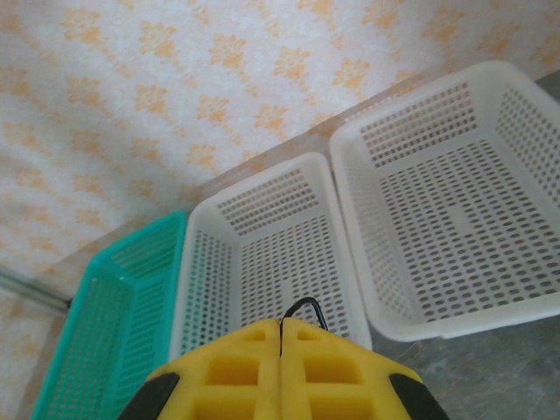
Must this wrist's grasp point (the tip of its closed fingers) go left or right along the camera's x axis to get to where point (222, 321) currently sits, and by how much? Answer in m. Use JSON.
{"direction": "left", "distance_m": 0.094}

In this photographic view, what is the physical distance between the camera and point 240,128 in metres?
0.57

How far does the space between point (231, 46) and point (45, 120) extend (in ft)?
1.04

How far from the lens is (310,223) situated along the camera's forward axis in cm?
59.2

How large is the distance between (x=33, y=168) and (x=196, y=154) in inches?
11.15

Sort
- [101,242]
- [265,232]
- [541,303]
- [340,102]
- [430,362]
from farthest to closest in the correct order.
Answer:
[101,242] > [265,232] > [340,102] > [430,362] > [541,303]

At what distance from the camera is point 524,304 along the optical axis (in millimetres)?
285

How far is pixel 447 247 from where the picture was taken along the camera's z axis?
0.45 metres

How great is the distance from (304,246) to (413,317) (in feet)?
0.69

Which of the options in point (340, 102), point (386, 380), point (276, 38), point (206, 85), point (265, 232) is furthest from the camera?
point (265, 232)

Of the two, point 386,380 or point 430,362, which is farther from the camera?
point 430,362

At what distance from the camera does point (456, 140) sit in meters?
0.54

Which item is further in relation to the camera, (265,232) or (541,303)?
(265,232)

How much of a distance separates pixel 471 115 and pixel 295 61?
10.95 inches

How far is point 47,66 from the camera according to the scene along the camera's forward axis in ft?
1.56

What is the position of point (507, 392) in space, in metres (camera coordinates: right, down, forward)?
(0.225, 0.186, 0.339)

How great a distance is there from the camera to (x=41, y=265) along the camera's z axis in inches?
30.61

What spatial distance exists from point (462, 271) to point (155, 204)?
0.55 metres

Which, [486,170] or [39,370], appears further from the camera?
[39,370]

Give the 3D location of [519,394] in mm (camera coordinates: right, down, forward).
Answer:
(233, 185, 335)

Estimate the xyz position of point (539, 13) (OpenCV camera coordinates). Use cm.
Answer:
(36.6, -27.7, 48.6)

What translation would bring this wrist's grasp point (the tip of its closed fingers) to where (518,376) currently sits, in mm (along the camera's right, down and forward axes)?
(237, 136, 249)

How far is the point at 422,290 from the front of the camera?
433 millimetres

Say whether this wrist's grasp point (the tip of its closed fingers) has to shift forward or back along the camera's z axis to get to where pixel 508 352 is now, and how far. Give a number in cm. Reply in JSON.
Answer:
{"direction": "forward", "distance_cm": 26.4}

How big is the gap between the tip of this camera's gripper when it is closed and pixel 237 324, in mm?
477

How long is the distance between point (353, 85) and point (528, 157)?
0.26 metres

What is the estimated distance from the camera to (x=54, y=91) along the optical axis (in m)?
0.50
